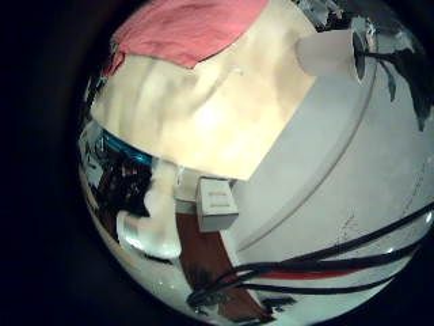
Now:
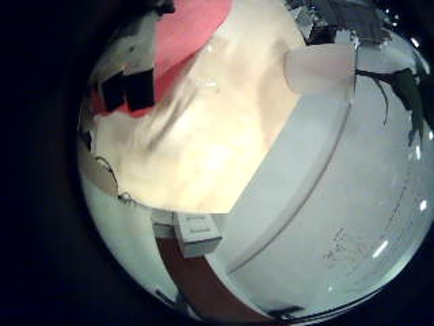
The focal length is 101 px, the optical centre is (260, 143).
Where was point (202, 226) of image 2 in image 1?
[222, 201]
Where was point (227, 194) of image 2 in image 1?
[247, 162]
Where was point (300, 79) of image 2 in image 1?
[311, 62]
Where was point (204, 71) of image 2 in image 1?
[230, 60]
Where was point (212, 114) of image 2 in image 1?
[238, 92]
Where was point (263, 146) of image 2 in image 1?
[280, 121]
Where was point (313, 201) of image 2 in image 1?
[328, 185]
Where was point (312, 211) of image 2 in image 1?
[326, 194]
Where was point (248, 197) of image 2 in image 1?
[268, 177]
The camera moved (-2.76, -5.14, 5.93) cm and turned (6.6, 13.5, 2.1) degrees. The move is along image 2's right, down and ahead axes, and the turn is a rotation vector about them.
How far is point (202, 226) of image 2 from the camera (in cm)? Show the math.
Match in image 1: (222, 201)
Lens distortion: too large to triangulate
Depth ≈ 73.2 cm
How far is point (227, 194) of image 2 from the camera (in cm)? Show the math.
Match in image 1: (247, 162)
Lens distortion: too large to triangulate
Depth ≈ 32.3 cm
